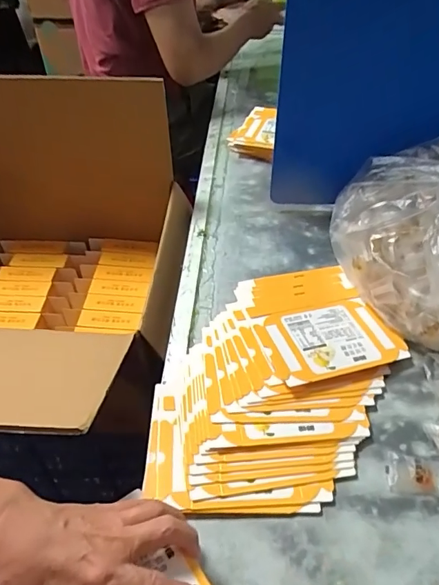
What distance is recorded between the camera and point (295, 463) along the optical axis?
17.68 inches

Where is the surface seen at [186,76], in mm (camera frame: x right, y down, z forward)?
(-76, -489, 1025)

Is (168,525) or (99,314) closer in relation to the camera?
(168,525)

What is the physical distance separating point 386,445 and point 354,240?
0.261 meters

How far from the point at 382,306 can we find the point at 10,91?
0.637 meters

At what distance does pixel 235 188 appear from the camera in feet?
2.653

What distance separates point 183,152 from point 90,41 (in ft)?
1.053

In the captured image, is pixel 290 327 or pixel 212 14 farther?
pixel 212 14

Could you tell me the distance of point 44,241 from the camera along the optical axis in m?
0.903

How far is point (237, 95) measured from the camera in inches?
44.38

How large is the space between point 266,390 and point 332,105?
0.440 meters

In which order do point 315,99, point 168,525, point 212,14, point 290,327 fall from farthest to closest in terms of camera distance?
point 212,14
point 315,99
point 290,327
point 168,525

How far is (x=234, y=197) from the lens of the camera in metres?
0.792

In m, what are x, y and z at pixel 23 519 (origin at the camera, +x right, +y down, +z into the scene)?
(-0.142, 0.164, 0.326)

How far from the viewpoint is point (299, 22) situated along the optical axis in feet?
1.670

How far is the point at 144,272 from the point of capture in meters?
0.818

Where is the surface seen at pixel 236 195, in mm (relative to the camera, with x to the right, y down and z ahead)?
(30, -170, 795)

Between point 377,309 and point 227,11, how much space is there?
0.920 m

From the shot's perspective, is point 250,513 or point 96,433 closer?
point 250,513

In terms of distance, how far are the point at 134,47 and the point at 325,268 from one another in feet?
2.237

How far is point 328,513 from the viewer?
1.398 feet

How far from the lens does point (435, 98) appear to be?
0.674 meters

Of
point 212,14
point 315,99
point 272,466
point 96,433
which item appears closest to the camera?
point 272,466
